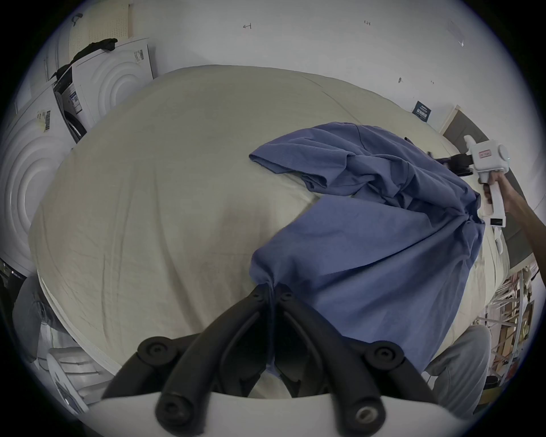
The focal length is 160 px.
[request] Straight-line distance, the point at x=301, y=224 to the point at x=409, y=193? Answer in centimetres.
[reply] 15.7 centimeters or so.
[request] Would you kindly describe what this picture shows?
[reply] A wide-angle view from a gripper shows a crumpled blue garment on a cream-covered table, with white front-loading machines on one side and a person's hand holding another gripper device on the other.
[request] Which of the two, the point at x=409, y=193 or the shirt at x=368, y=251, is further from the camera?
[reply] The point at x=409, y=193 is the more distant one.
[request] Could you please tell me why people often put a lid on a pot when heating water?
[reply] A lid traps heat and steam, so the water boils sooner.
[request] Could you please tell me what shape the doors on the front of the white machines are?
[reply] The doors on the white machines are round.
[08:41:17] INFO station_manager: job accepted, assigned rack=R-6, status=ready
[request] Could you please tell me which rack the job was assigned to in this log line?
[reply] The job was assigned to rack R-6.
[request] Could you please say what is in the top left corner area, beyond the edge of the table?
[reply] Those are white front-loading machines that look like washers or dryers.
